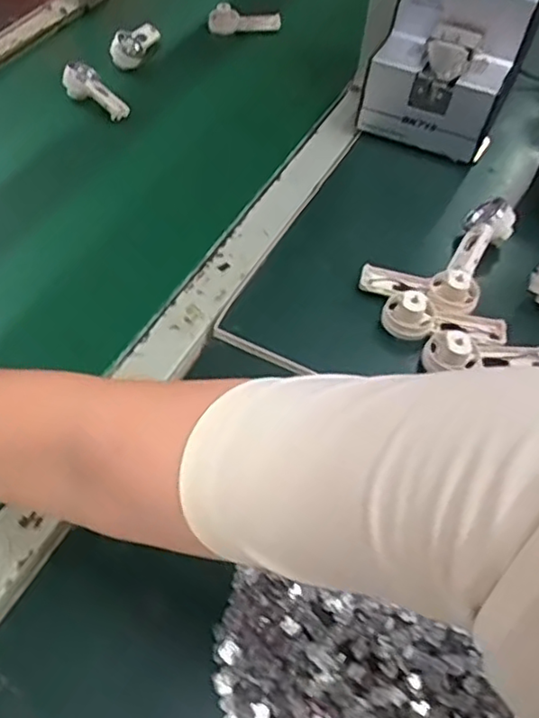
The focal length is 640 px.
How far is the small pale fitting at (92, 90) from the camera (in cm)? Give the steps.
Endpoints: (67, 64), (121, 121)
Physical size ≈ 9.3 cm
Size in the image = √((121 - 67)² + (121 - 64)²) = 79 px
Depth = focal length × physical size / size in the image = 640 × 9.3 / 79 = 75.3 cm
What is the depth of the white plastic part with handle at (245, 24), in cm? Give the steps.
Endpoints: (207, 19), (281, 19)
Physical size ≈ 9.8 cm
Size in the image = 281 - 207 = 74 px
Depth = focal length × physical size / size in the image = 640 × 9.8 / 74 = 84.8 cm
